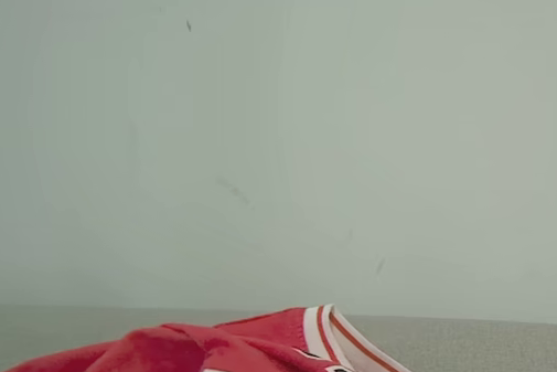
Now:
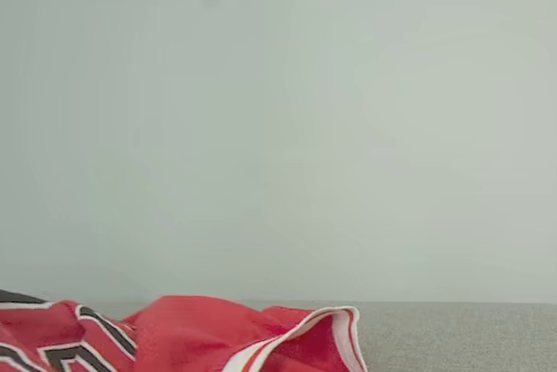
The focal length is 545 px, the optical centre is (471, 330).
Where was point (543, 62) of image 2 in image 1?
[506, 96]
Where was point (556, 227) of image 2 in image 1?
[517, 250]
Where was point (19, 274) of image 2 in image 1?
out of view
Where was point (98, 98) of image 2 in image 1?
[75, 112]
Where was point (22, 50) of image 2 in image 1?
[1, 62]
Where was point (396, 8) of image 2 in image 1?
[369, 40]
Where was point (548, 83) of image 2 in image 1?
[511, 115]
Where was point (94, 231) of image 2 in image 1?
[64, 240]
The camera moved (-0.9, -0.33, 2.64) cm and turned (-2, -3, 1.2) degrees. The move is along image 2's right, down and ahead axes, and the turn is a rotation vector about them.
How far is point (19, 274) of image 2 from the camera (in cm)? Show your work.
Same point in image 1: out of view, so can't triangulate
Depth ≈ 66.7 cm
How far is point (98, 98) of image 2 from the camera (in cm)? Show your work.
Same point in image 1: (75, 112)
Lens distortion: too large to triangulate
Depth ≈ 56.5 cm
